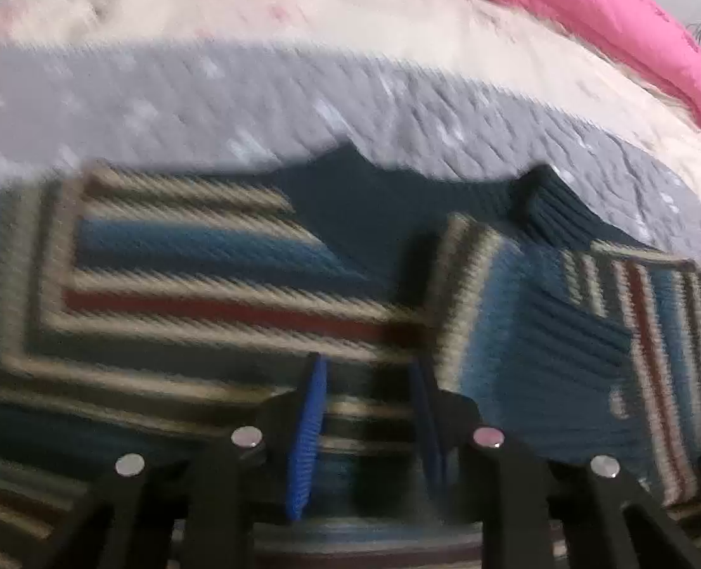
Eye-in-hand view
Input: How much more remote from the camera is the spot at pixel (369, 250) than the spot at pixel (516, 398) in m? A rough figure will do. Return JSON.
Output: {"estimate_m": 0.03}
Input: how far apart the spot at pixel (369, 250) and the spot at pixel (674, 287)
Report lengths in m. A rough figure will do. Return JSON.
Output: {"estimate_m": 0.20}
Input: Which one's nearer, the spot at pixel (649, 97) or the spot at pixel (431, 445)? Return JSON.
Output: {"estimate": "spot at pixel (431, 445)"}
